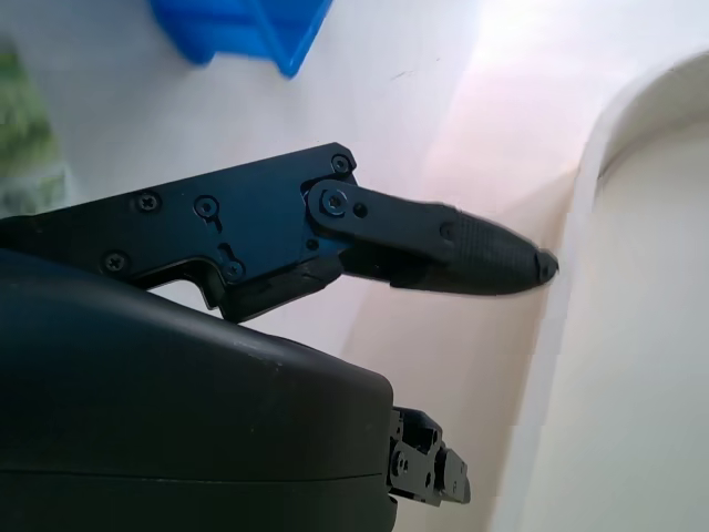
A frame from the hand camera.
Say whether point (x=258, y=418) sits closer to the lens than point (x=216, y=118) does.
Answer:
yes
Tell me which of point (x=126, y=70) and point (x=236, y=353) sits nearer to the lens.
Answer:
point (x=236, y=353)
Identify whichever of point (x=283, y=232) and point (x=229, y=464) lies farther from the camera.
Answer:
point (x=283, y=232)
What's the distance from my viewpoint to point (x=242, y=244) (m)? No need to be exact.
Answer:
0.08 m
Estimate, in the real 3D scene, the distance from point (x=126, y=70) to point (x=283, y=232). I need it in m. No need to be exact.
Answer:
0.22 m
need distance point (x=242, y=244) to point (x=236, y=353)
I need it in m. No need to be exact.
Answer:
0.02 m
